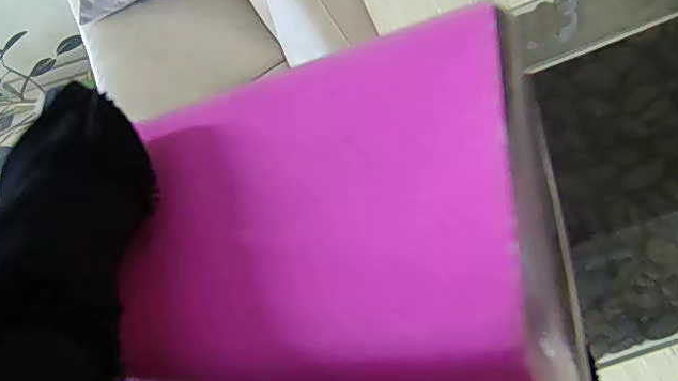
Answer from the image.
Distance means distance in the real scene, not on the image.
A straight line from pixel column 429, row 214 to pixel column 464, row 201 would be 0.5 cm long.
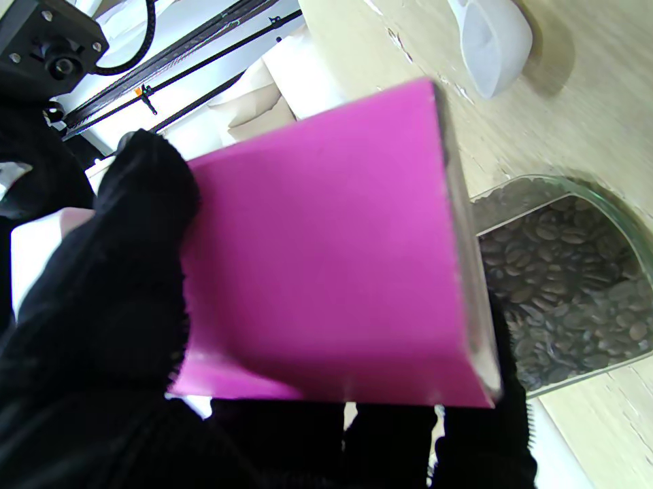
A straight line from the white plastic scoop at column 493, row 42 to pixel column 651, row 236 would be 11.8 cm long.
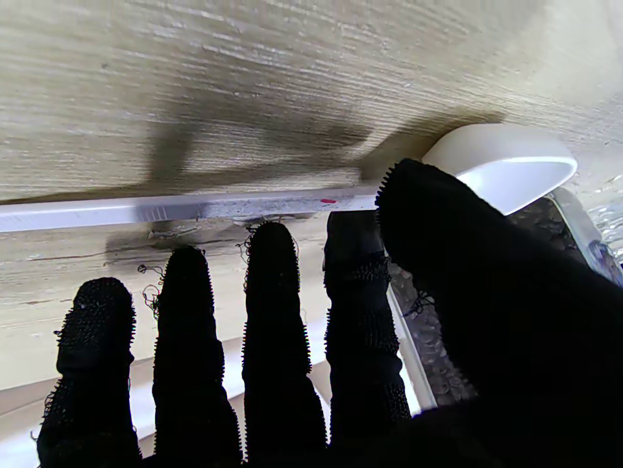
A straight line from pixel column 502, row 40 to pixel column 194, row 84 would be 7.0 cm long.
